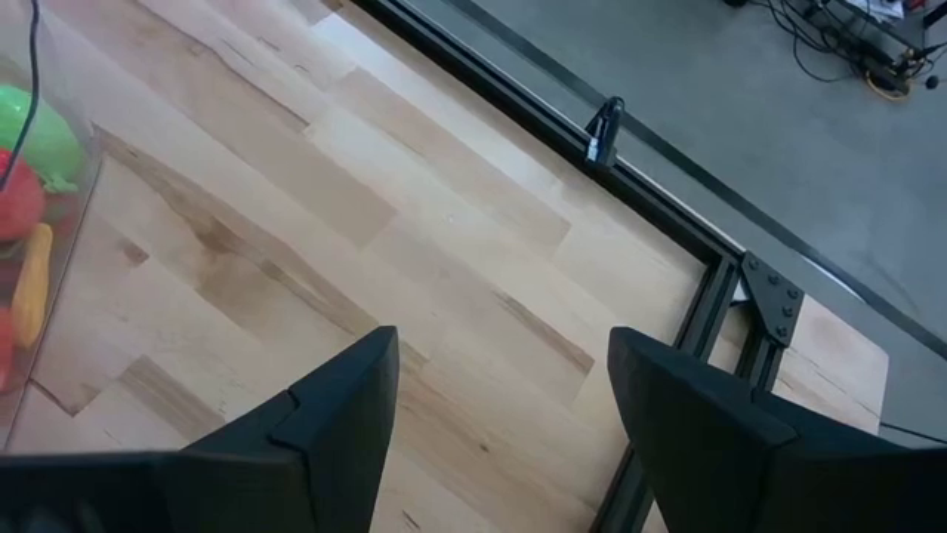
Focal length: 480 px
Must the jaws be moved left so they line up with the lime-green fruit at (x=54, y=154)? Reply YES or NO.
=> YES.
What's the approach-axis offset to the lime-green fruit at (x=54, y=154) from the fingertips (centimetres)?
=> 20.5 cm.
To aim straight at the lime-green fruit at (x=54, y=154), how far up or down in the end effector's frame should the gripper travel (centimetres)?
=> Up 1.4 cm.
